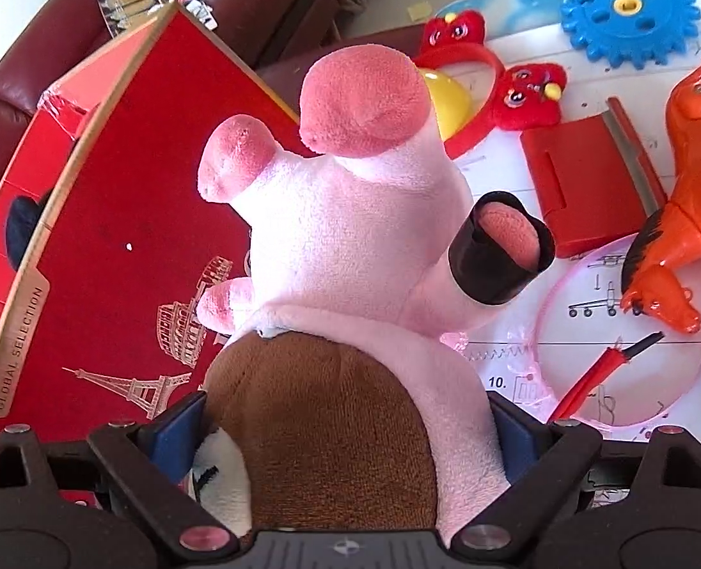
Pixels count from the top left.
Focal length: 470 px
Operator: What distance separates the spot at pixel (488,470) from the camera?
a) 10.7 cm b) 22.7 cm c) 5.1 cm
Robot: a) 10.7 cm
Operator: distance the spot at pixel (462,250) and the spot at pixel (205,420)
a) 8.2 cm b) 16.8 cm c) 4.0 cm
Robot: a) 8.2 cm
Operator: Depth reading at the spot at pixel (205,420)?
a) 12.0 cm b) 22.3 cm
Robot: a) 12.0 cm
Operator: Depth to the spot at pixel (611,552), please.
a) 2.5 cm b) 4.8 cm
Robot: b) 4.8 cm
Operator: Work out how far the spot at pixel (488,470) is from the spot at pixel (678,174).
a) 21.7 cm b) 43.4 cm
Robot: a) 21.7 cm
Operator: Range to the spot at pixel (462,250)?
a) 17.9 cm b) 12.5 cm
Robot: b) 12.5 cm
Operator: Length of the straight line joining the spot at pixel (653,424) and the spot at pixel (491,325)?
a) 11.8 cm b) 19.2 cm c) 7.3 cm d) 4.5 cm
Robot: a) 11.8 cm
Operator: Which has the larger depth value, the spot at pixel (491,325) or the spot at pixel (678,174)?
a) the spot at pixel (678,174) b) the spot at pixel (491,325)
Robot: b) the spot at pixel (491,325)
